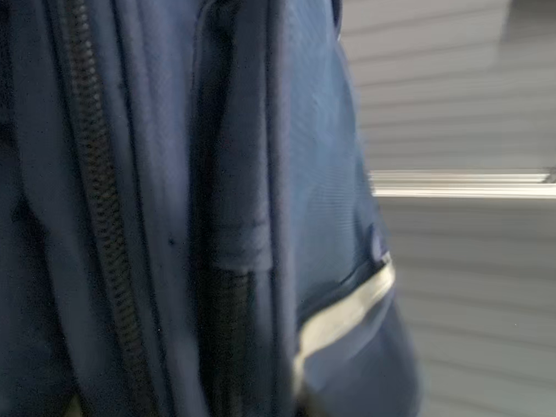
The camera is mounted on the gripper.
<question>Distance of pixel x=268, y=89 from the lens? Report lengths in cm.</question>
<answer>7.4</answer>
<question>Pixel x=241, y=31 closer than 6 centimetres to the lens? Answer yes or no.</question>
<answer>no</answer>
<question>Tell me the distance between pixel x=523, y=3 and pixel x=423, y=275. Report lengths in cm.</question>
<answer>47.0</answer>
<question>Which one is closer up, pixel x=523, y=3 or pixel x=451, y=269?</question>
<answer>pixel x=523, y=3</answer>
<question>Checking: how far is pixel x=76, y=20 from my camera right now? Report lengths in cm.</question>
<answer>5.6</answer>
